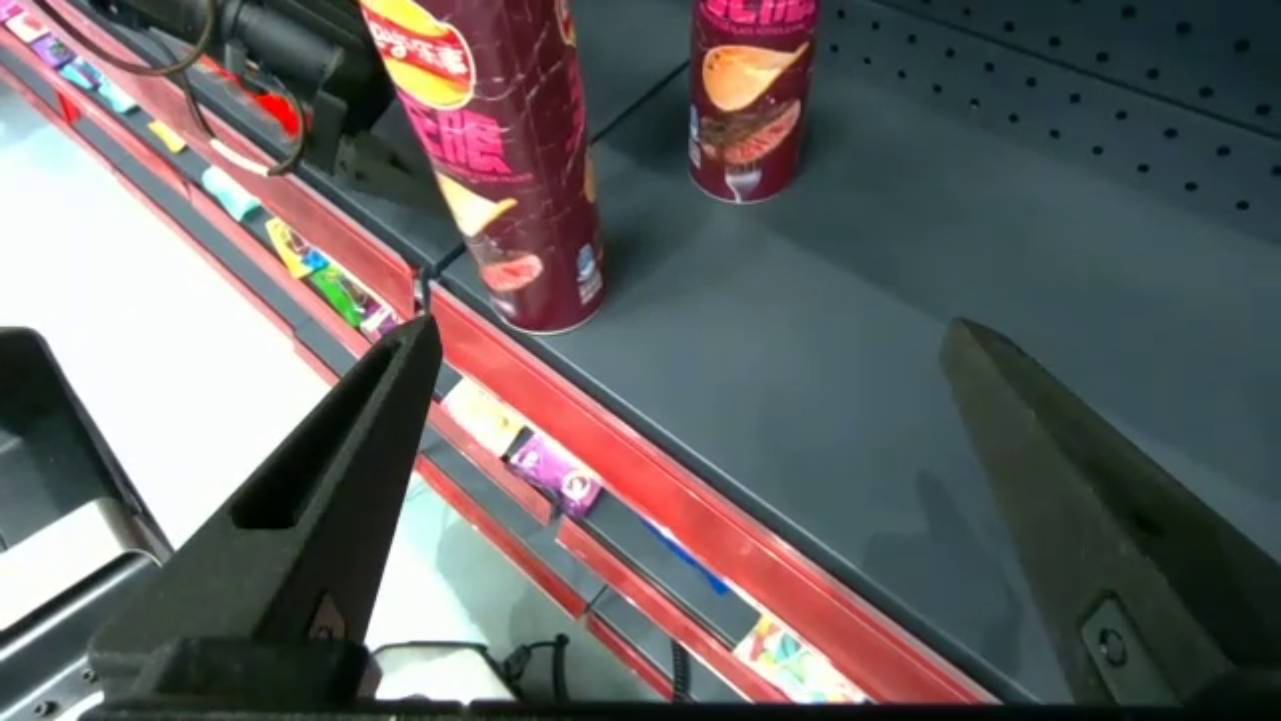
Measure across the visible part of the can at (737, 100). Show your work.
Actual span ≈ 5.8 cm
Opposite edges: (692, 99), (806, 102)
Apparent span = √((806 - 692)² + (102 - 99)²) = 114 px
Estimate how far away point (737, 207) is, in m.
0.39
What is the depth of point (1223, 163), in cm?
34.5
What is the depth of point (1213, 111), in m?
0.33
